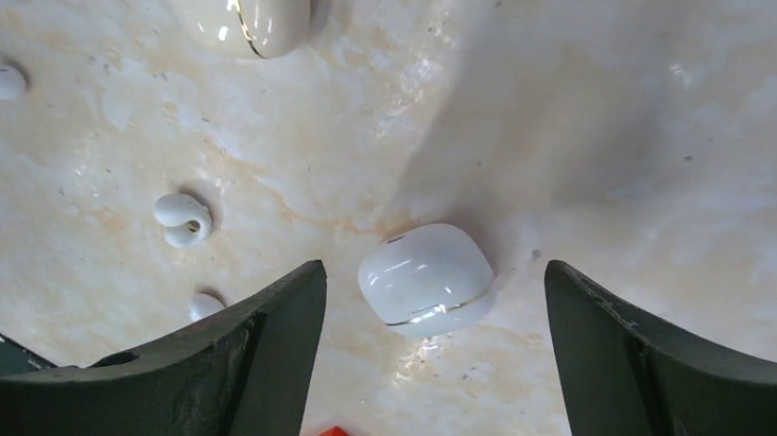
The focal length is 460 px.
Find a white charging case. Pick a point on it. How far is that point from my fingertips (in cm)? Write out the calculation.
Where the fingertips would meet: at (436, 268), depth ≈ 14.9 cm
White charging case: at (424, 275), depth ≈ 17.7 cm
Forward = object depth − fingertip depth = 17.7 − 14.9 = 2.8 cm
Right of the fingertips ≈ -0.5 cm
Down from the fingertips ≈ 0.7 cm
Distance = √(forward² + right² + down²) = √(2.8² + (-0.5)² + 0.7²) = 2.9 cm
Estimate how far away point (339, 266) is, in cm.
21.2
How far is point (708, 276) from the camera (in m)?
0.17
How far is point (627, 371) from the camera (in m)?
0.08
